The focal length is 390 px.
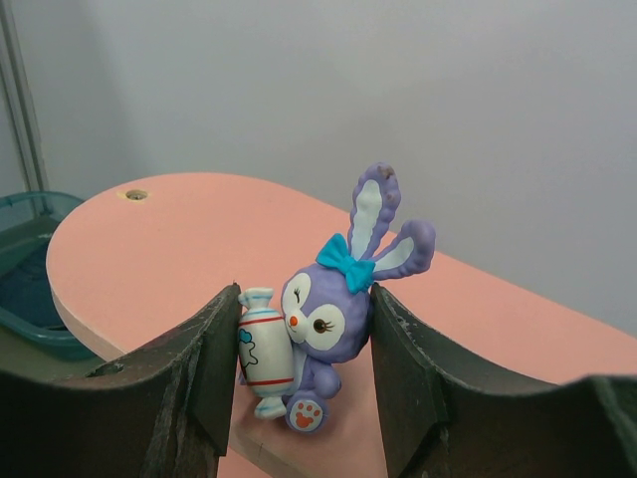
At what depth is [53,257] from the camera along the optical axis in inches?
7.48

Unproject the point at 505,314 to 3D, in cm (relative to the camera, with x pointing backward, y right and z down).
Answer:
(-22.6, 10.9, 4.2)

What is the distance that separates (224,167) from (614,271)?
0.528 m

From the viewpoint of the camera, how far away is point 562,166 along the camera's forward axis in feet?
1.357

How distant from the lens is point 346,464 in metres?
0.136

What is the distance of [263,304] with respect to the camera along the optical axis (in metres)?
0.132

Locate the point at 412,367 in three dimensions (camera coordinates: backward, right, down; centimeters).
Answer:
(-8.0, 1.9, 2.6)

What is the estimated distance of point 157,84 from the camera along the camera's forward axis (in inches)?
22.87

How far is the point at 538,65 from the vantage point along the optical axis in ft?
1.258

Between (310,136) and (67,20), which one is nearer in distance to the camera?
(310,136)

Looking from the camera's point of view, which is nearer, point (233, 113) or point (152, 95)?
point (233, 113)

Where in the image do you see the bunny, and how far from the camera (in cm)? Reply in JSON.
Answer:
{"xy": [333, 320], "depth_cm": 12.3}

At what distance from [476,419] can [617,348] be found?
230mm

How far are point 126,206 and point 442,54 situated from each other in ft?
1.164

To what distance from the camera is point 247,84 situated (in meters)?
0.523

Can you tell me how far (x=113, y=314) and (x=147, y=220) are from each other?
0.078m

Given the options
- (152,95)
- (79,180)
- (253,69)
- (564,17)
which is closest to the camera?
(564,17)

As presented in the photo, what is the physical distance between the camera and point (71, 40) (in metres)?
0.611
